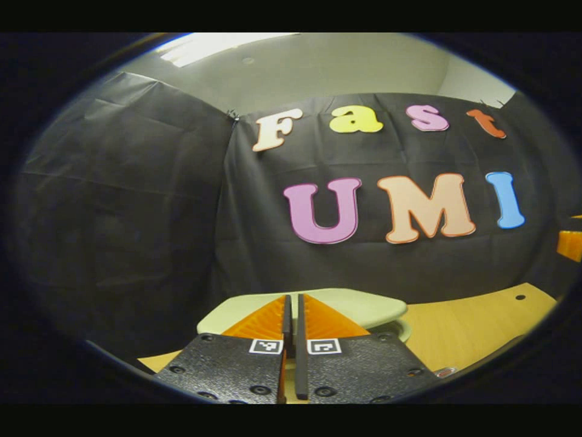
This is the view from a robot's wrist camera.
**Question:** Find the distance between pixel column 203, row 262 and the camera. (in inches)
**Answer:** 30.8in

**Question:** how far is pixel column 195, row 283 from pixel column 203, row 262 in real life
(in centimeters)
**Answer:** 11.7cm

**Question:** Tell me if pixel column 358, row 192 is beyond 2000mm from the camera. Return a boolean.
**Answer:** false

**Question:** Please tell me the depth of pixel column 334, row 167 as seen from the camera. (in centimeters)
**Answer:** 71.6cm

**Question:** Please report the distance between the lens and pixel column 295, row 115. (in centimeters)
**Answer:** 85.9cm

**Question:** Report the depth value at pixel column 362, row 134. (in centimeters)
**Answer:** 69.4cm

